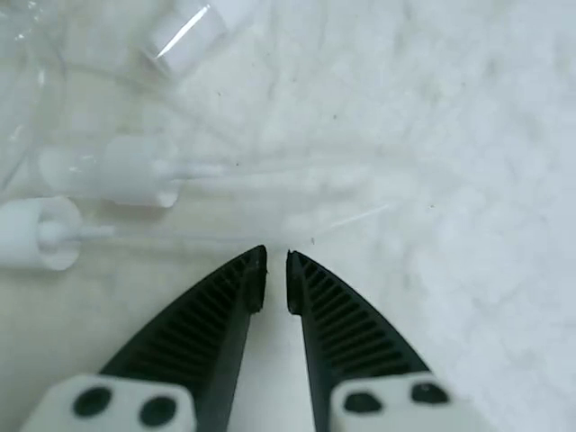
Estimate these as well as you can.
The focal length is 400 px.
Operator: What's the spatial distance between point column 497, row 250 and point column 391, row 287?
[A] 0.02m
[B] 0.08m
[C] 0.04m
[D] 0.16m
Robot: C
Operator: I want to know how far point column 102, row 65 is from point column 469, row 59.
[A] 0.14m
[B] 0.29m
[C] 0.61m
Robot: A
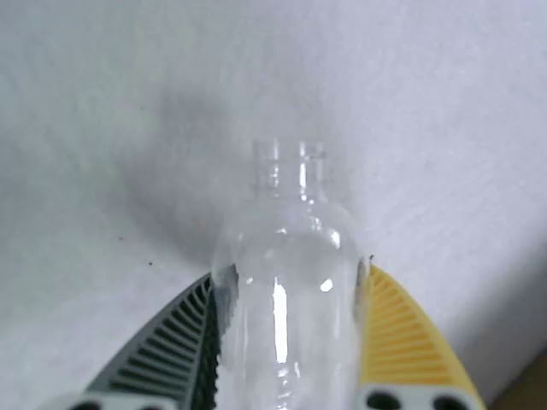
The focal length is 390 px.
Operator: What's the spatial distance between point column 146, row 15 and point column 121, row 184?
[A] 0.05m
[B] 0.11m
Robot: A
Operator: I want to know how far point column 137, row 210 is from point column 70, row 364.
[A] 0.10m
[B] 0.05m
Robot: B
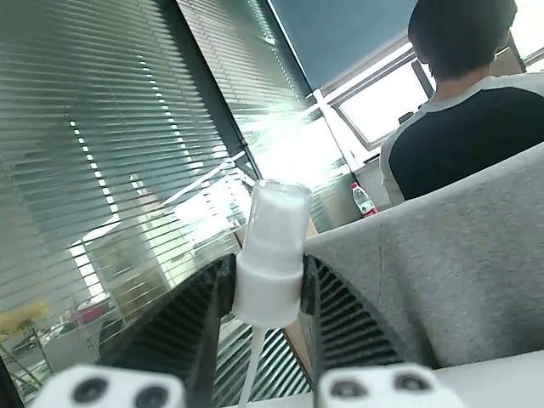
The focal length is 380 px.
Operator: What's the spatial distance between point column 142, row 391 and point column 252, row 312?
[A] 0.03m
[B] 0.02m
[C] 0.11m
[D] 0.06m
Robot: D
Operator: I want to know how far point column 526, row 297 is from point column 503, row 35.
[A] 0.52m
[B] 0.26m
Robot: A
